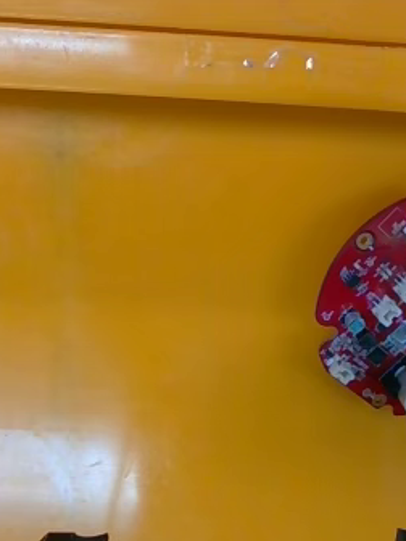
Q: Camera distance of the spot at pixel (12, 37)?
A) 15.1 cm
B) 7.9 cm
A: A
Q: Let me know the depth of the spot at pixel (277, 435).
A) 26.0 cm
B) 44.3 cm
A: A
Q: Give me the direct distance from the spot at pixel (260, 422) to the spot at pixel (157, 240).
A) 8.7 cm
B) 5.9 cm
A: A
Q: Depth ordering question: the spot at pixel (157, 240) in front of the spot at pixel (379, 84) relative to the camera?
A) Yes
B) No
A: B
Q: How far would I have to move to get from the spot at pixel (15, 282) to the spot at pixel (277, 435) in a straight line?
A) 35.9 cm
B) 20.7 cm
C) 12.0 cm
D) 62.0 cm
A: C
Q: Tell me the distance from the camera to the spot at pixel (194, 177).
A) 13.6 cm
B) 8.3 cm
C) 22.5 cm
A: C
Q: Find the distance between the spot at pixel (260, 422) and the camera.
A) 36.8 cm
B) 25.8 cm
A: B
